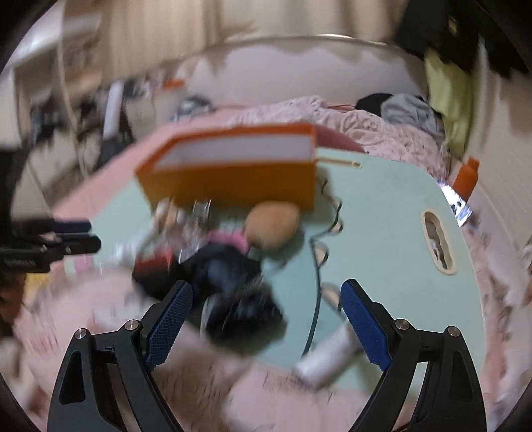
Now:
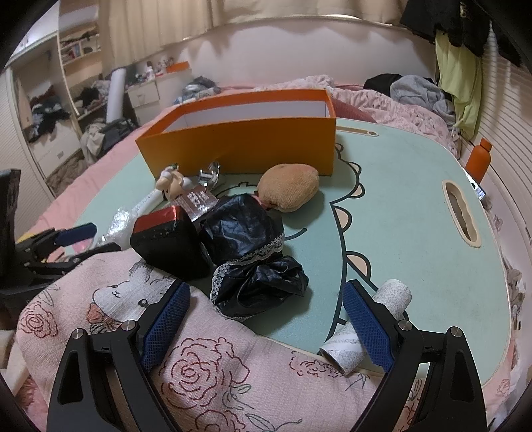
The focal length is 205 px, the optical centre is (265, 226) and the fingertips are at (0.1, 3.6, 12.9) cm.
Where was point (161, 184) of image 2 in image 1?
[158, 219]
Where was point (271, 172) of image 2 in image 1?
[255, 214]
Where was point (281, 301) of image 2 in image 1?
[260, 329]
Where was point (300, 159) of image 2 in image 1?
[284, 196]
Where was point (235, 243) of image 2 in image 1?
[220, 283]
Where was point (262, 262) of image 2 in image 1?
[244, 298]
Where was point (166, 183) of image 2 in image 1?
[162, 216]
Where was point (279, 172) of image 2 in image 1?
[262, 215]
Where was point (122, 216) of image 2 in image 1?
[122, 248]
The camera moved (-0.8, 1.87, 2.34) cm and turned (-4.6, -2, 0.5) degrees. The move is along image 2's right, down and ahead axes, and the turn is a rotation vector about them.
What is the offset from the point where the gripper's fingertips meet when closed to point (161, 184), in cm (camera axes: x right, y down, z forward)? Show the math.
In image 1: (158, 219)
Lens distortion: too large to triangulate
Depth ≈ 18.7 cm
Right of the camera ≈ -10.6 cm
Down from the camera ≈ -4.2 cm
Offset = (right, down, depth) - fingertips = (-10.6, -4.2, 18.7) - (0.1, 3.6, 12.9) = (-10.7, -7.8, 5.8) cm
Between the fingers? no
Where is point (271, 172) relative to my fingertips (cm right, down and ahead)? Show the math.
In image 1: (255, 214)
Lens distortion: small
Corrected for the turn = (255, 214) rotated by (4.6, 2, -0.5) degrees = (262, 197)
Shift in y = 197 - 172 = 25 px
Pixels from centre = 197 - 226 = -29 px
Depth = (focal length × move down - pixels from centre × move ahead) / shift = (205 × 1.87 - (-29) × 2.34) / 25 = (383.35 - (-67.86)) / 25 = 451.21 / 25 = 18.0 cm
Right of the camera = (x - centre x) × depth / focal length = (271 - 265) × 18.0 / 205 = 0.5 cm
Down from the camera = (y - centre y) × depth / focal length = (172 - 226) × 18.0 / 205 = -4.7 cm
Offset = (right, down, depth) - fingertips = (0.5, -4.7, 18.0) - (0.1, 3.6, 12.9) = (0.4, -8.3, 5.1) cm
Between the fingers? no
